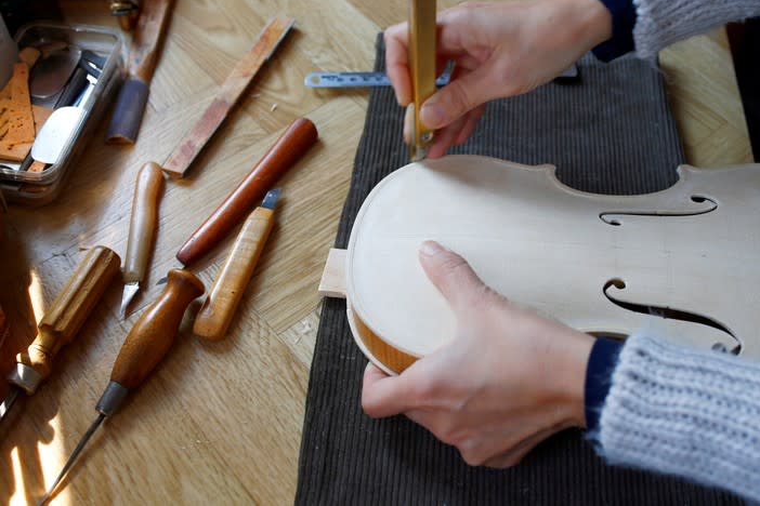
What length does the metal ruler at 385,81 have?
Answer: 23.5 cm
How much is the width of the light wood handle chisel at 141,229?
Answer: 2.0 cm
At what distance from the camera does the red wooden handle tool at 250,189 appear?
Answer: 83.7 cm
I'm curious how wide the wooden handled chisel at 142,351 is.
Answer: 2.7 cm
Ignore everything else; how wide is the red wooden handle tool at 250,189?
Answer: 2.0 cm
